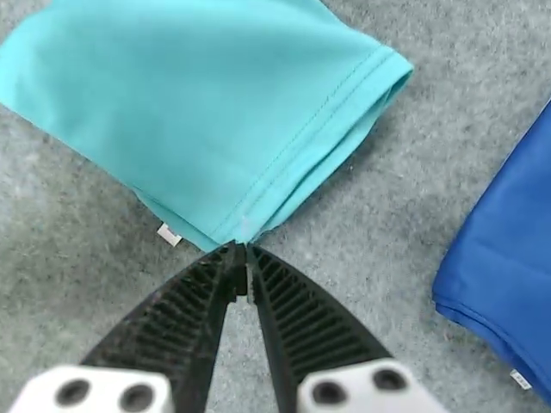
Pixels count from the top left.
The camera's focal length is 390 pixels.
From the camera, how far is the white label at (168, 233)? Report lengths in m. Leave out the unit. 0.236
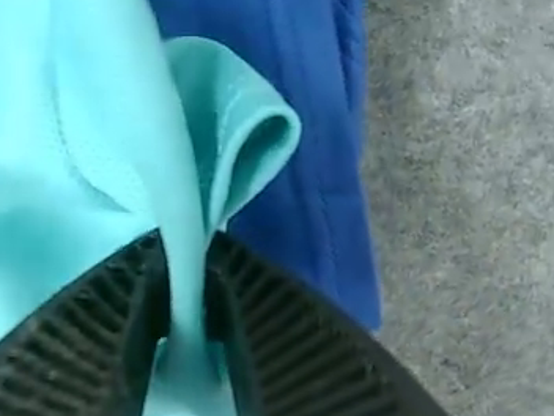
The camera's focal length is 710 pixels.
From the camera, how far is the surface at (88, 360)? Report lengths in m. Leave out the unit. 0.100
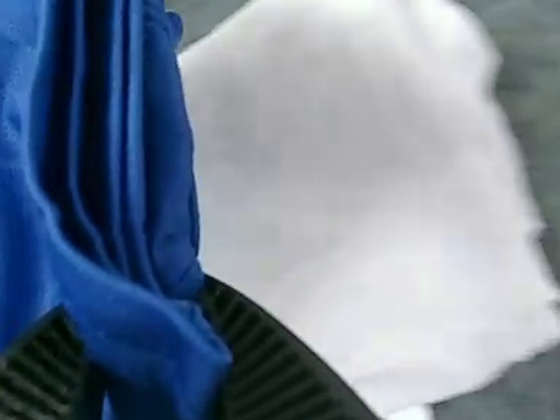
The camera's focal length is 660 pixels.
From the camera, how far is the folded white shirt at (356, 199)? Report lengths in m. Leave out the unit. 0.228
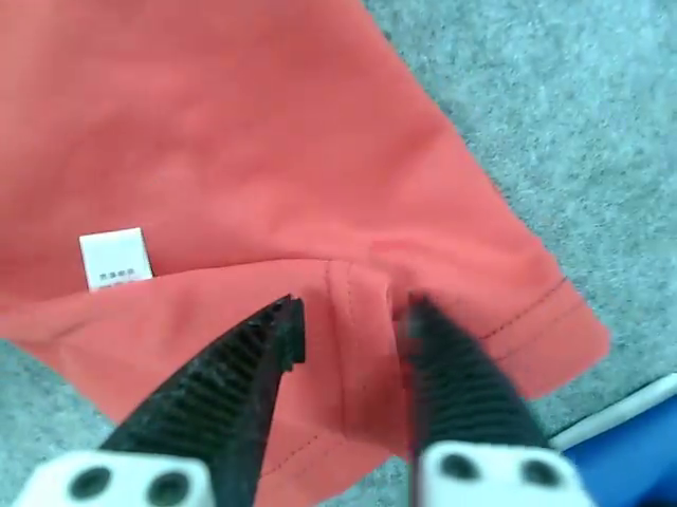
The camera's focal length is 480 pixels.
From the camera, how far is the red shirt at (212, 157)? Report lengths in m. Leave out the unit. 0.143
